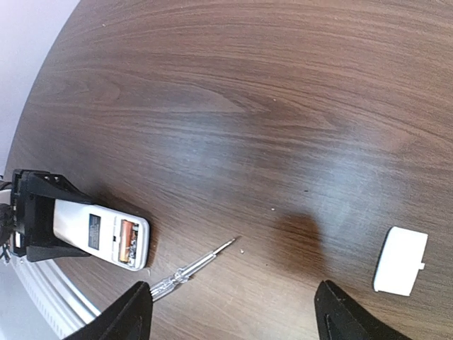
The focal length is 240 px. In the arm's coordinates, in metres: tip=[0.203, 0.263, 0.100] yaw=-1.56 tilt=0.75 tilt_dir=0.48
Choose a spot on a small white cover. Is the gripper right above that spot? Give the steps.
Small white cover: at (400, 260)
Going straight down, the gripper lands at: (279, 264)
Error right in the picture ≈ 0.095 m
Error up in the picture ≈ -0.004 m
Picture right, in the arm's axes = (cos(yaw), sin(yaw)) = (cos(-1.56), sin(-1.56)) = (0.011, -1.000)
Picture up, in the arm's axes = (-sin(yaw), cos(yaw)) = (1.000, 0.011)
Move = error right × picture right + error up × picture up = 0.095 × (0.011, -1.000) + (-0.004) × (1.000, 0.011) = (-0.003, -0.095) m
Goal = tip + move = (0.203, 0.263) + (-0.003, -0.095) = (0.200, 0.168) m
Length of the move = √((-0.003)² + (-0.095)²) = 0.095 m
Lined up (within 0.02 m)? 0.095 ≥ 0.02, so no
